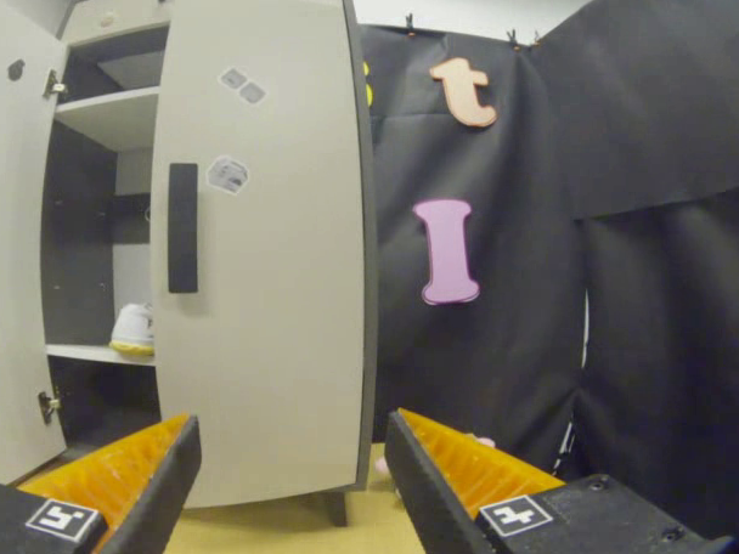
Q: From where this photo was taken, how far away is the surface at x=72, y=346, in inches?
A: 17.9
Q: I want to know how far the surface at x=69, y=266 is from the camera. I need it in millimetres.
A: 517
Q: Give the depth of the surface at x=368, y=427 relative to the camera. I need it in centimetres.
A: 50.9
